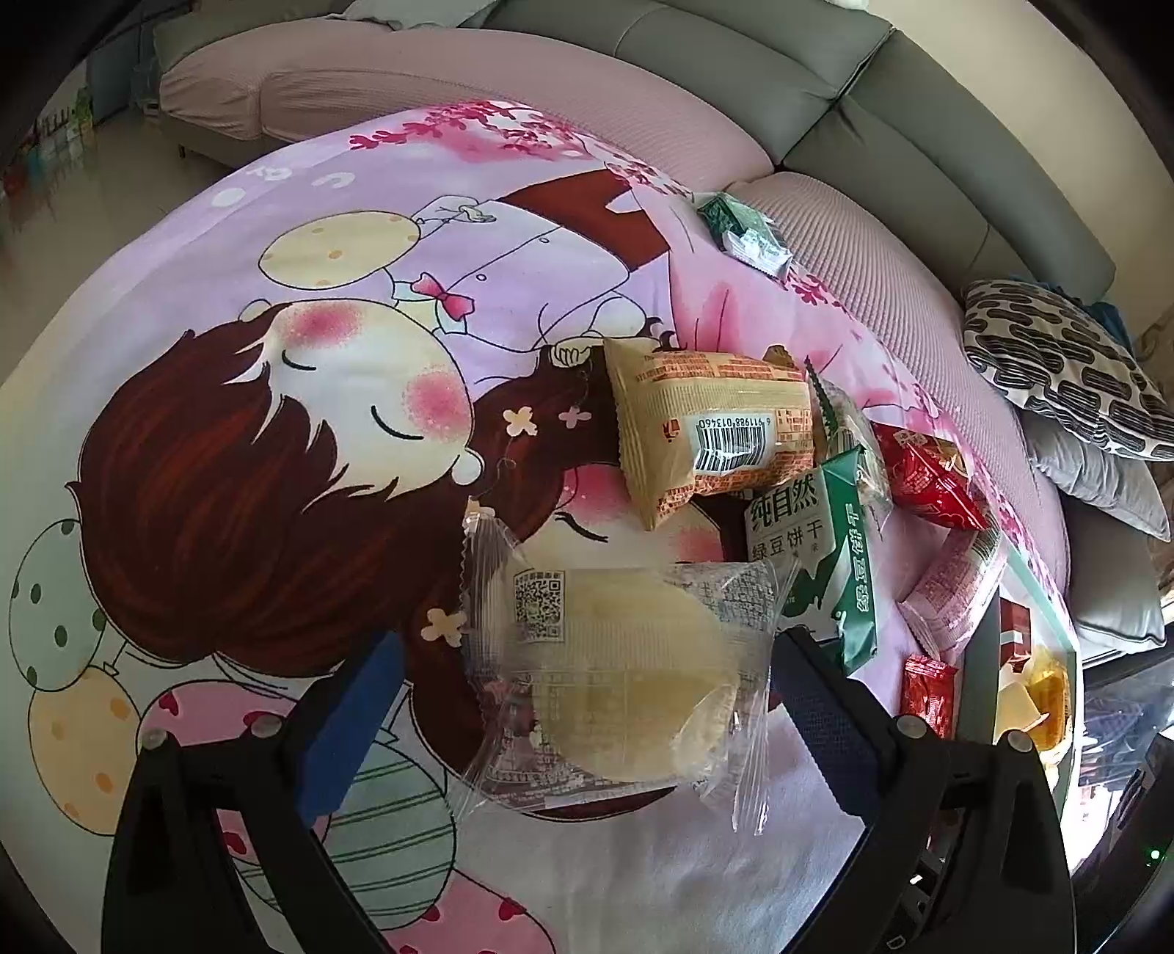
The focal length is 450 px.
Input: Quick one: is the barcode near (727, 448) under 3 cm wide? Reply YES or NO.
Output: YES
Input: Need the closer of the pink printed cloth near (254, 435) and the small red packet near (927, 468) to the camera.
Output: the pink printed cloth
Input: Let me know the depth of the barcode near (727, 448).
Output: around 14.4 cm
